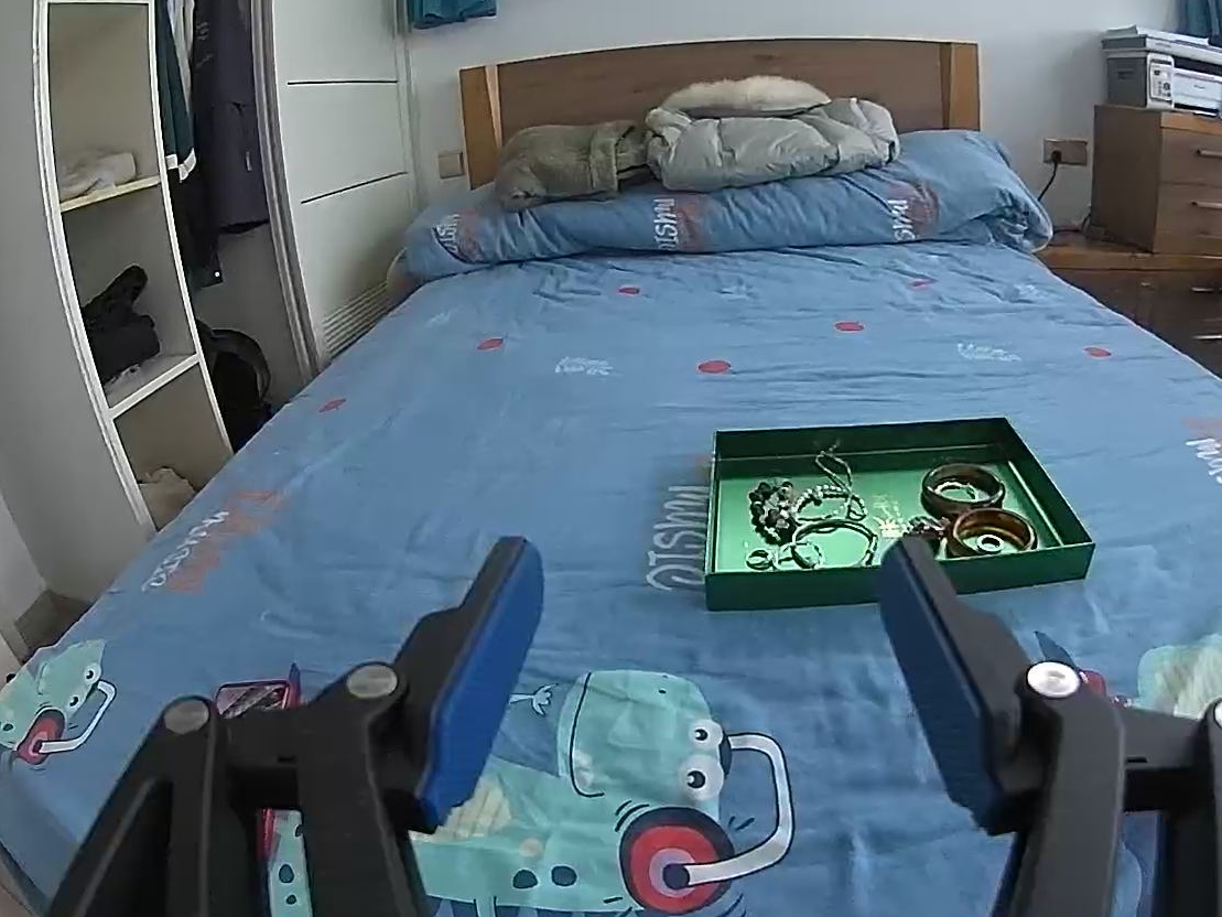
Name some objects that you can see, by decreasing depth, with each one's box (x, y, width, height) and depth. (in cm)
blue pillow: [404, 130, 647, 151], 151.7 cm
grey jacket: [645, 98, 253, 93], 147.8 cm
black bag: [197, 322, 76, 128], 134.6 cm
green tray: [705, 418, 389, 191], 64.1 cm
brown bracelet: [921, 463, 84, 57], 58.0 cm
brown bracelet: [947, 507, 91, 52], 51.3 cm

